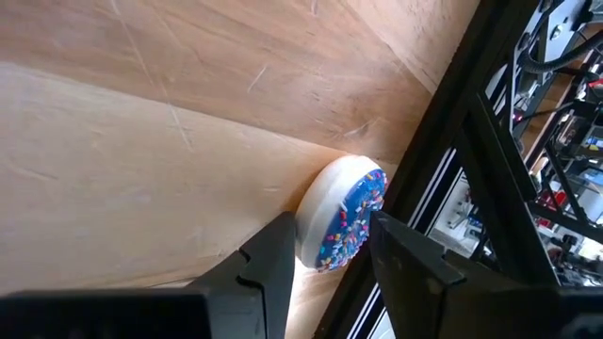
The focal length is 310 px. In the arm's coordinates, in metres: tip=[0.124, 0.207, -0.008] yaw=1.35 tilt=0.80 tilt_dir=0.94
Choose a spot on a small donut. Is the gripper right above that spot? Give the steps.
Small donut: at (341, 201)
Going straight down, the gripper lands at: (335, 222)
Gap right in the image: about 0.005 m
Gap up in the image: about 0.006 m
Image right, in the arm's axes = (cos(yaw), sin(yaw)) = (cos(1.35), sin(1.35)) = (0.219, 0.976)
Image up, in the arm's axes = (-sin(yaw), cos(yaw)) = (-0.976, 0.219)
Move = gap right * image right + gap up * image up = 0.005 * (0.219, 0.976) + 0.006 * (-0.976, 0.219) = (-0.005, 0.006) m
Goal = tip + move = (0.124, 0.207) + (-0.005, 0.006) = (0.119, 0.213) m
Distance to move = sqrt((-0.005)^2 + 0.006^2) = 0.008 m
Lined up (within 0.02 m)? 0.008 < 0.02, so yes
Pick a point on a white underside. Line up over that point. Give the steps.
White underside: at (310, 218)
Going straight down, the gripper lands at: (335, 222)
Gap right in the image: about -0.007 m
Gap up in the image: about 0.003 m
Image right, in the arm's axes = (cos(yaw), sin(yaw)) = (cos(1.35), sin(1.35)) = (0.219, 0.976)
Image up, in the arm's axes = (-sin(yaw), cos(yaw)) = (-0.976, 0.219)
Move = gap right * image right + gap up * image up = -0.007 * (0.219, 0.976) + 0.003 * (-0.976, 0.219) = (-0.004, -0.006) m
Goal = tip + move = (0.124, 0.207) + (-0.004, -0.006) = (0.120, 0.201) m
Distance to move = sqrt((-0.004)^2 + (-0.006)^2) = 0.007 m
Lined up to begin with (within 0.02 m)? 0.007 < 0.02, so yes
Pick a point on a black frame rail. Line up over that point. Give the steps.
Black frame rail: at (443, 189)
Going straight down, the gripper lands at: (335, 222)
Gap right in the image: about 0.097 m
Gap up in the image: about -0.039 m (measured in the arm's xy plane; from this camera angle, the point appears above the landing spot)
Image right, in the arm's axes = (cos(yaw), sin(yaw)) = (cos(1.35), sin(1.35)) = (0.219, 0.976)
Image up, in the arm's axes = (-sin(yaw), cos(yaw)) = (-0.976, 0.219)
Move = gap right * image right + gap up * image up = 0.097 * (0.219, 0.976) + (-0.039) * (-0.976, 0.219) = (0.059, 0.086) m
Goal = tip + move = (0.124, 0.207) + (0.059, 0.086) = (0.183, 0.293) m
Distance to move = sqrt(0.059^2 + 0.086^2) = 0.104 m
Lined up to begin with (within 0.02 m)? 0.104 >= 0.02, so no
